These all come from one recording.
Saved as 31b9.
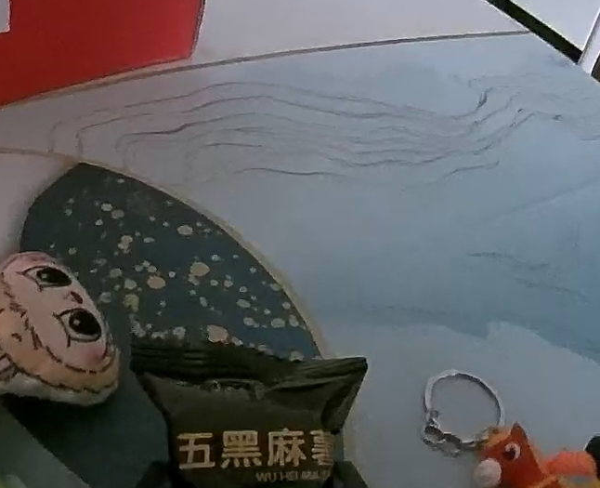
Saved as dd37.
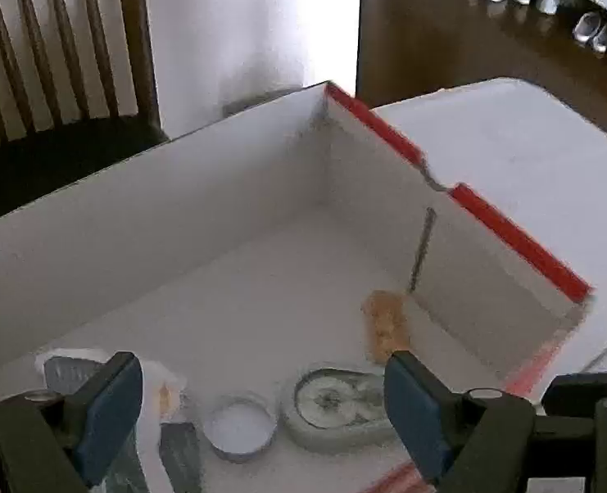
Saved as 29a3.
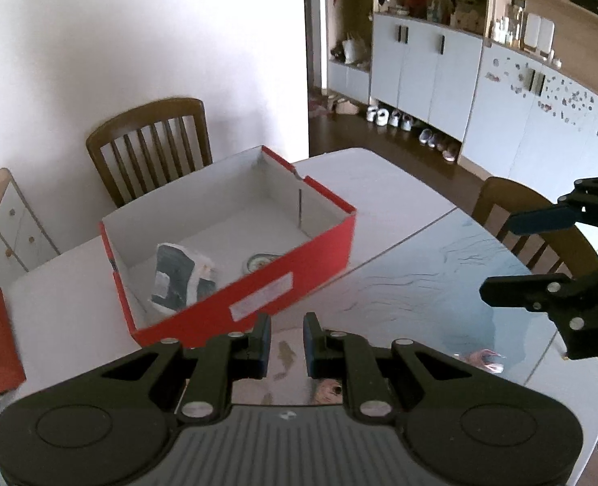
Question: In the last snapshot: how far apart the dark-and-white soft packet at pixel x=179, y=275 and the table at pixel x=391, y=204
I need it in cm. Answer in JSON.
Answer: {"value_cm": 37.8}

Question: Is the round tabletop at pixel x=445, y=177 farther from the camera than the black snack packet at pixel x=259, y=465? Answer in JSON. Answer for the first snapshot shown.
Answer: {"value": true}

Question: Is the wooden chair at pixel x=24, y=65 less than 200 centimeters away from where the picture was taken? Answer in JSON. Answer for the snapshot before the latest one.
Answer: {"value": true}

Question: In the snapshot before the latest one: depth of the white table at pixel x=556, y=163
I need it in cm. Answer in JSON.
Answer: {"value_cm": 49.6}

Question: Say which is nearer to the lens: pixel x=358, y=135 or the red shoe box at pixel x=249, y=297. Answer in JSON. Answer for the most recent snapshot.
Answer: {"value": "red shoe box at pixel x=249, y=297"}

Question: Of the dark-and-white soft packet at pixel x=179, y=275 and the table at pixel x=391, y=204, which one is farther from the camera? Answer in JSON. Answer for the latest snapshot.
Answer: {"value": "table"}

